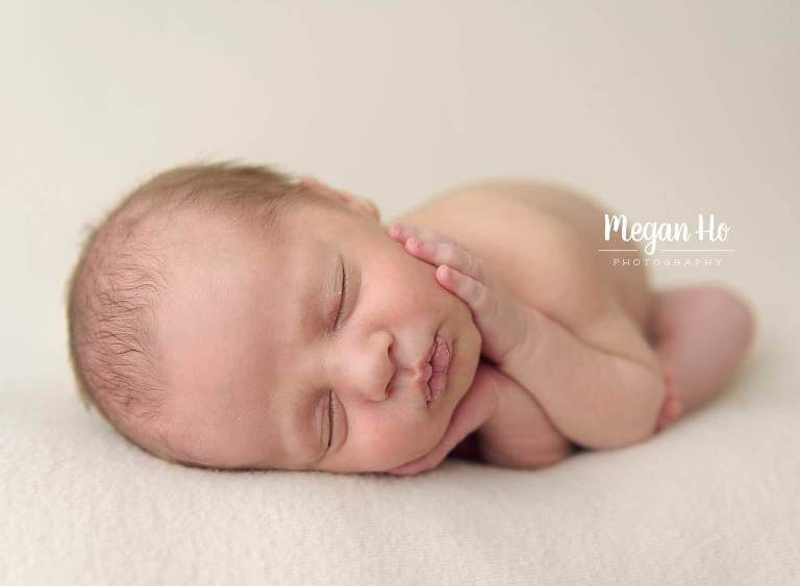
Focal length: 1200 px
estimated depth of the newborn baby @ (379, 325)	41.5 centimetres
